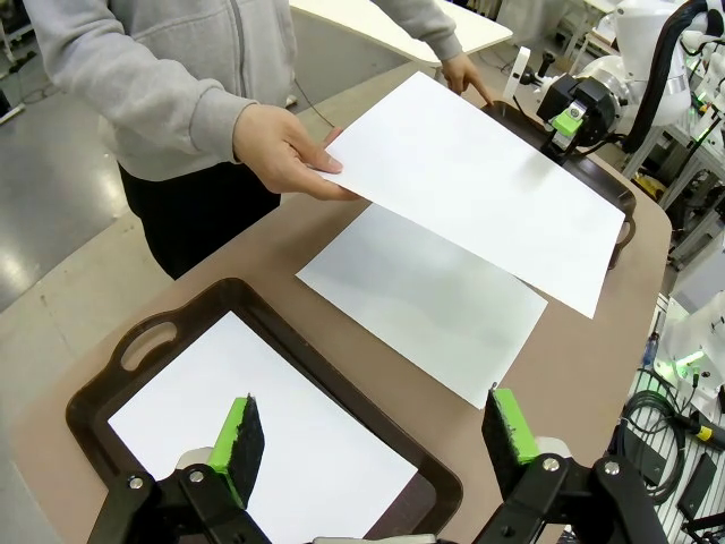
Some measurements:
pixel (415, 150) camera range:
0.4 m
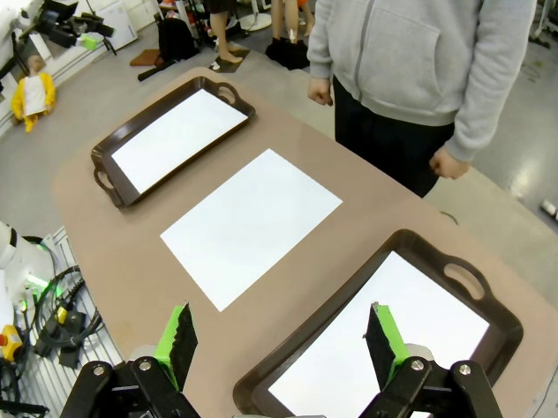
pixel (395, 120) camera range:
0.7 m
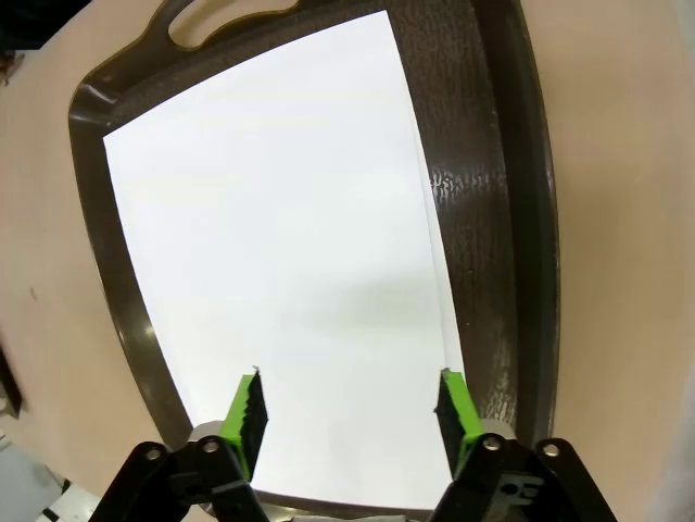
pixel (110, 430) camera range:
0.4 m
